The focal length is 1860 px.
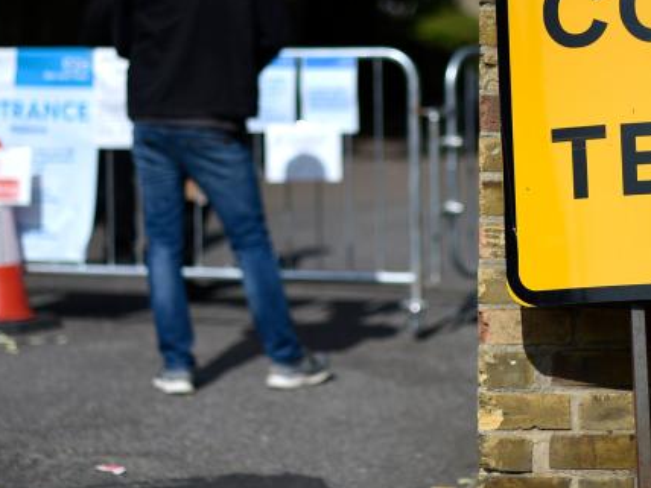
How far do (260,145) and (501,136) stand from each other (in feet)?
24.2

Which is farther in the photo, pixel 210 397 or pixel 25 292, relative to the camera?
pixel 25 292

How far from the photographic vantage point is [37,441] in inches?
278

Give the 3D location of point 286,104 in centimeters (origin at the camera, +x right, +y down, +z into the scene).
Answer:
(-20, -72, 958)

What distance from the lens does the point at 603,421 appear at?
15.0 feet

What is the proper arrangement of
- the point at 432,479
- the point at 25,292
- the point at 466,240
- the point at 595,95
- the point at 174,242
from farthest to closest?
1. the point at 466,240
2. the point at 25,292
3. the point at 174,242
4. the point at 432,479
5. the point at 595,95

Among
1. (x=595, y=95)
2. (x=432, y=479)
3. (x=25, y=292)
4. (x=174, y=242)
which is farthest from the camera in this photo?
(x=25, y=292)

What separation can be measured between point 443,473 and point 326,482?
0.44 meters

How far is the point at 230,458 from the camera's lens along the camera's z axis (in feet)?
22.4

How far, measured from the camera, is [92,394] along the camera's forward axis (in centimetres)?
792

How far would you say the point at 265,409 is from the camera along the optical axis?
7.66m

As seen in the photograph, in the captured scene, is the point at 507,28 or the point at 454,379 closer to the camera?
the point at 507,28

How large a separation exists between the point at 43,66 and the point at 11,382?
7.19ft

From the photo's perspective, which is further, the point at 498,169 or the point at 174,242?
the point at 174,242

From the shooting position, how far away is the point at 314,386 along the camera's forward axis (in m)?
8.10

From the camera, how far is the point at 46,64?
9731mm

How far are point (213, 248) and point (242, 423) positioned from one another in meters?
6.13

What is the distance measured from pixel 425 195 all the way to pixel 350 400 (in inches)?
457

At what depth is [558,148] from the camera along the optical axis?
14.3 ft

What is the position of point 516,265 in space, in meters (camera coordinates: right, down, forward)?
(0.45, 0.05, 4.40)

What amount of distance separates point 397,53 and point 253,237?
2.19 meters

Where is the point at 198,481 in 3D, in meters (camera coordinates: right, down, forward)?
(-0.44, 0.82, 6.49)

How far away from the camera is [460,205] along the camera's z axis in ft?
37.6
